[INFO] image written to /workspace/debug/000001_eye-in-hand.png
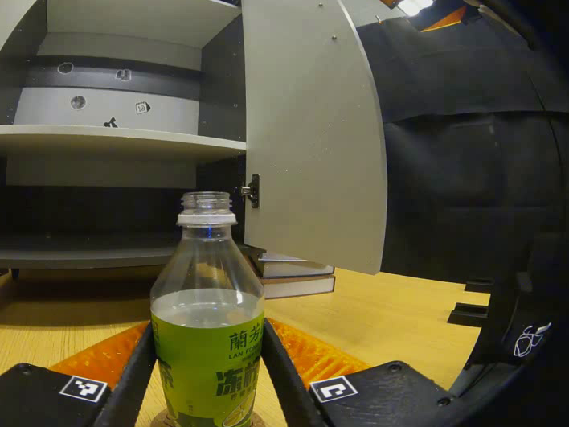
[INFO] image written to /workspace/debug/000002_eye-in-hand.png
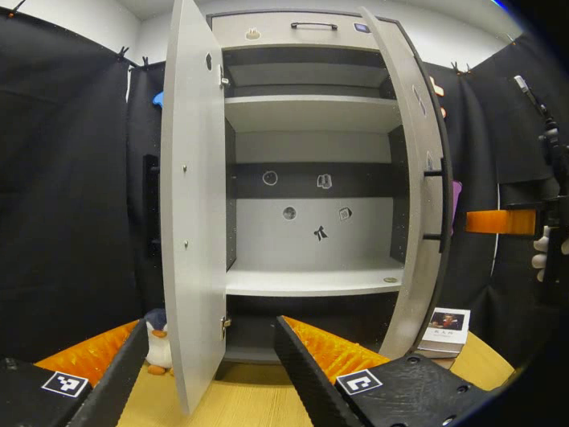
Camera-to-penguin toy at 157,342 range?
0.578 m, roughly.

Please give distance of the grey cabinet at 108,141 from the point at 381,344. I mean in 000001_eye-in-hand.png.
That's roughly 0.533 m.

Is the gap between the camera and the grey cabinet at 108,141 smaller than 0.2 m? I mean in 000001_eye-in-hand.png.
No

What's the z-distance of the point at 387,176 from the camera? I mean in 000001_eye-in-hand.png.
Somewhere near 1.123 m.

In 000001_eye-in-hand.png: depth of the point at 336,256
Roughly 0.308 m from the viewpoint.

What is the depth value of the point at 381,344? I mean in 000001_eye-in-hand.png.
Somewhere near 0.325 m.

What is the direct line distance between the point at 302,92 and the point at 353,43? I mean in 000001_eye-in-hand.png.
About 0.117 m apart.

